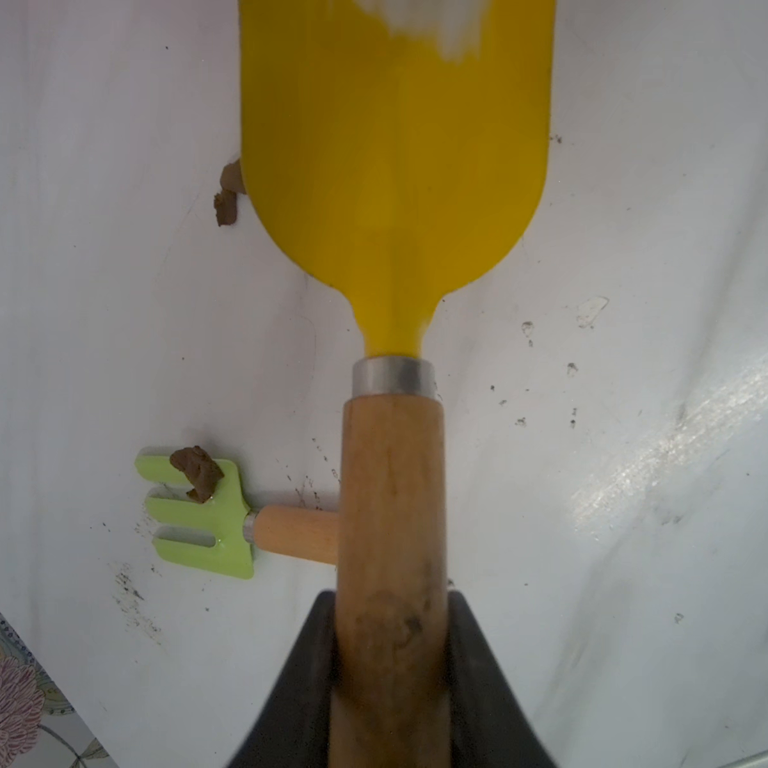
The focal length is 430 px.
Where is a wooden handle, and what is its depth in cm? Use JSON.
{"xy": [390, 697], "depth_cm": 6.9}
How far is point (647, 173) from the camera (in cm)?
15.3
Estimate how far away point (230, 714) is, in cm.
30.8
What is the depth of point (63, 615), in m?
0.36
